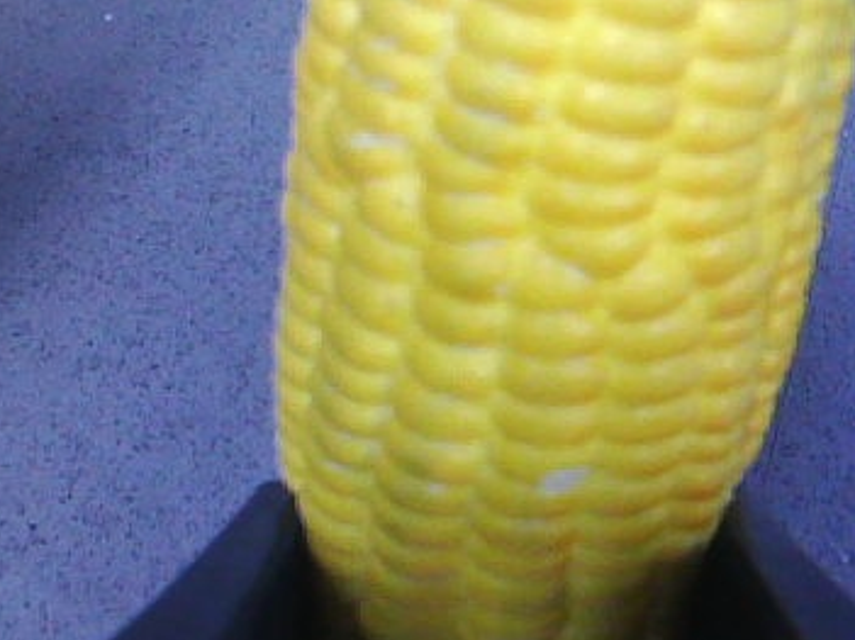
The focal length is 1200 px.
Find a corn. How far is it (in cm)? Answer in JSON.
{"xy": [573, 64], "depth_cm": 7.9}
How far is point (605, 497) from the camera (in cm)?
9.6
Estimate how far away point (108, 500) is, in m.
0.42
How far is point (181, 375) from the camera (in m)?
0.45
